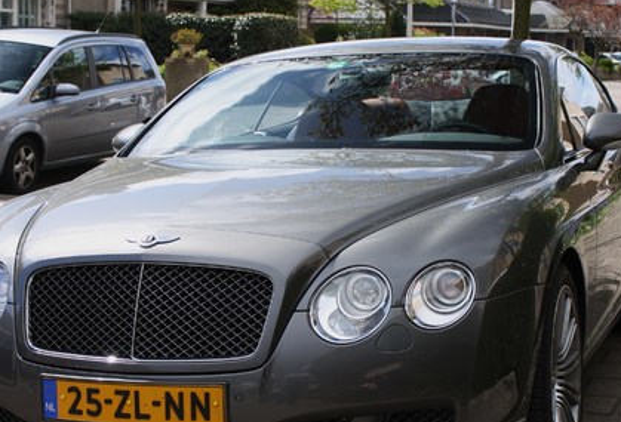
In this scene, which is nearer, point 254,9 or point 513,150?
point 513,150

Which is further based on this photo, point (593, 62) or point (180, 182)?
point (593, 62)

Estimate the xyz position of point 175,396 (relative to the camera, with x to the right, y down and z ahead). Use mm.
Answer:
(-364, 500, 3553)

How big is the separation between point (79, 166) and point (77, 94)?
1916 millimetres

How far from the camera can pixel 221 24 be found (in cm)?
4239

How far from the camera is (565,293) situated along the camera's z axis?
4.29m

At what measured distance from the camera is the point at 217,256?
3.65 meters

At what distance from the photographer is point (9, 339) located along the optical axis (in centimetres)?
377

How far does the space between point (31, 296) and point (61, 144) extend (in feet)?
36.7

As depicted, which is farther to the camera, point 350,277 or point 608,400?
point 608,400

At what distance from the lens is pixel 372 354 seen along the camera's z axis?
3.52 metres

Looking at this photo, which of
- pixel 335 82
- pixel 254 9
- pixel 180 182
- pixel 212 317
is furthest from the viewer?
pixel 254 9

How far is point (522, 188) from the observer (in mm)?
4333

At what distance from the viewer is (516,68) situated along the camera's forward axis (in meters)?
5.29

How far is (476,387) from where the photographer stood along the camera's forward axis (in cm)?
361

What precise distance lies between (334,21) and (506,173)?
60.2 m

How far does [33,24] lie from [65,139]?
85.1ft

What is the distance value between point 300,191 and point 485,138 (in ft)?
3.37

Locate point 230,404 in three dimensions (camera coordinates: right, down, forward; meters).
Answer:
(-0.21, 0.52, 3.53)

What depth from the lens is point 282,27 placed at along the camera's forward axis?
43305 millimetres

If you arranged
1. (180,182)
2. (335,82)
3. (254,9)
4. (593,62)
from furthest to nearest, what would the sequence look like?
1. (593,62)
2. (254,9)
3. (335,82)
4. (180,182)

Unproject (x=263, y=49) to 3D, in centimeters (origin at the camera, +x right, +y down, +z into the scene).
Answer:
(-152, -517, 4258)

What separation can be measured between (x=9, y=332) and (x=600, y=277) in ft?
7.66
